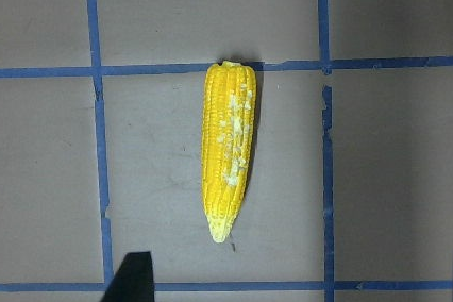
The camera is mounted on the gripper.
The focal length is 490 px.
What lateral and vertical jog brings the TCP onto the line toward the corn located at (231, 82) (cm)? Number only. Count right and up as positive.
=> (-4.3, +2.5)
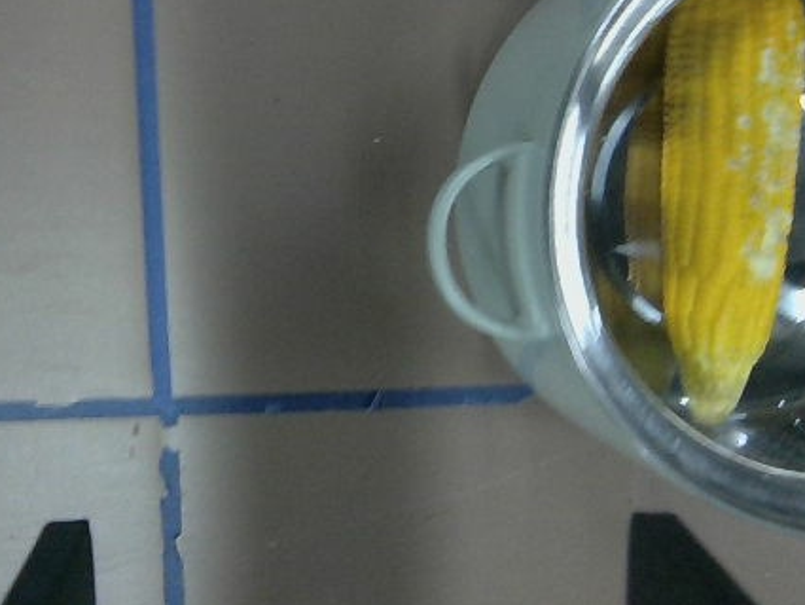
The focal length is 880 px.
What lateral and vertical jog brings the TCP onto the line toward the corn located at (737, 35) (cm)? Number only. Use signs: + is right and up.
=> (+16.2, +10.9)
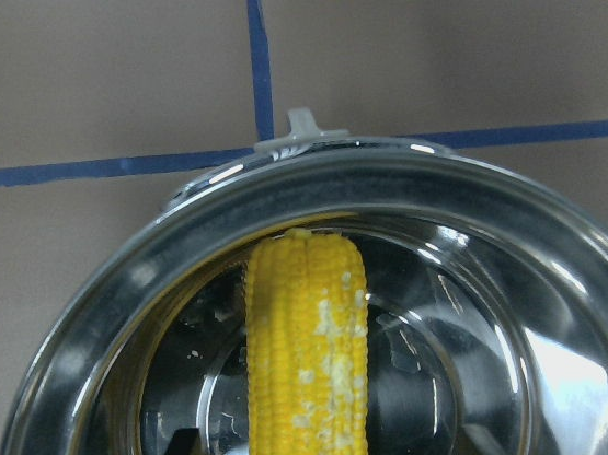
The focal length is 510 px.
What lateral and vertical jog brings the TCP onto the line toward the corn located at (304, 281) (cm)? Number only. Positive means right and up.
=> (-0.6, +4.6)
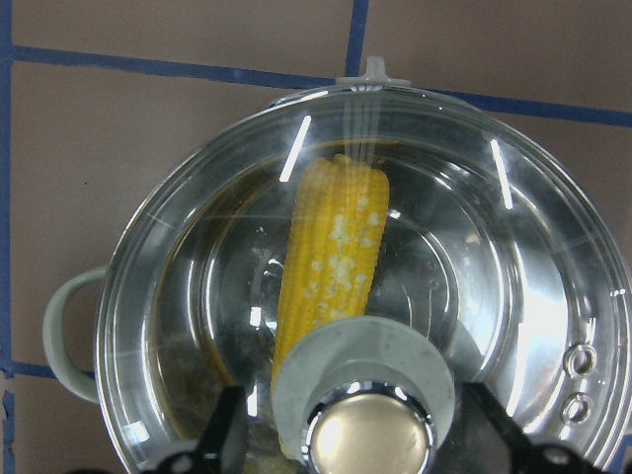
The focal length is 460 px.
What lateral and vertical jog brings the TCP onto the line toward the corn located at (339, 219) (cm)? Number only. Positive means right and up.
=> (-0.1, +5.7)
